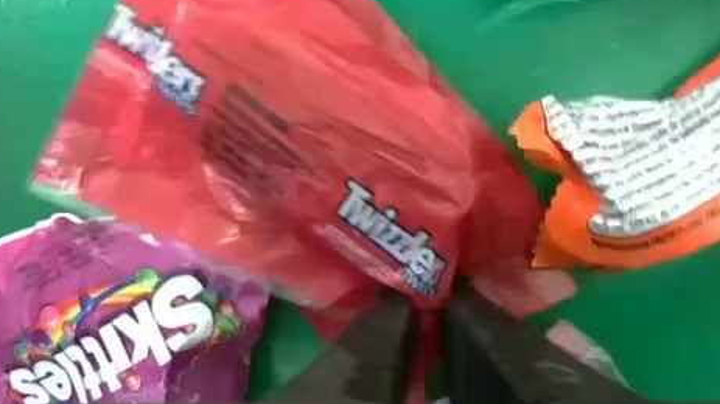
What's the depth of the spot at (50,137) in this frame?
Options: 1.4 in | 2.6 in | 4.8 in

4.8 in

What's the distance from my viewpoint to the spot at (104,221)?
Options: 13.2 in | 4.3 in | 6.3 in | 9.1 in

4.3 in

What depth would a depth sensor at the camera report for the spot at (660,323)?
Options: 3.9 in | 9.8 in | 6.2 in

3.9 in

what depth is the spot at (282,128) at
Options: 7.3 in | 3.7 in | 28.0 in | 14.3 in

3.7 in

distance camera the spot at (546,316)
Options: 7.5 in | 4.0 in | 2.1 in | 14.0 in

4.0 in

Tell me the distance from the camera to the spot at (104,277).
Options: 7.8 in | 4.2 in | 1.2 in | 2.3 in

4.2 in

